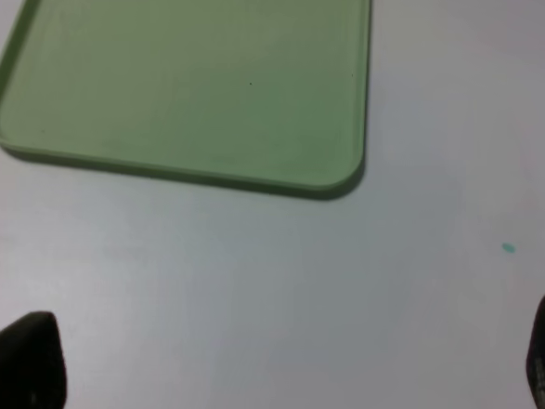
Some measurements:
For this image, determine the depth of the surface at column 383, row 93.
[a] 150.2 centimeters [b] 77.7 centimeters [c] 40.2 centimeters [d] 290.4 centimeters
[c] 40.2 centimeters
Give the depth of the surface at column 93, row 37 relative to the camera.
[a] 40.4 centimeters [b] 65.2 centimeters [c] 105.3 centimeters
[a] 40.4 centimeters
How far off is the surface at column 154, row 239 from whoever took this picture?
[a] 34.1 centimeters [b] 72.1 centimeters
[a] 34.1 centimeters
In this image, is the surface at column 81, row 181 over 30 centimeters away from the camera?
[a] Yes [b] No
[a] Yes
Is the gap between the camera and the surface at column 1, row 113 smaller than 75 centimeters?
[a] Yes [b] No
[a] Yes
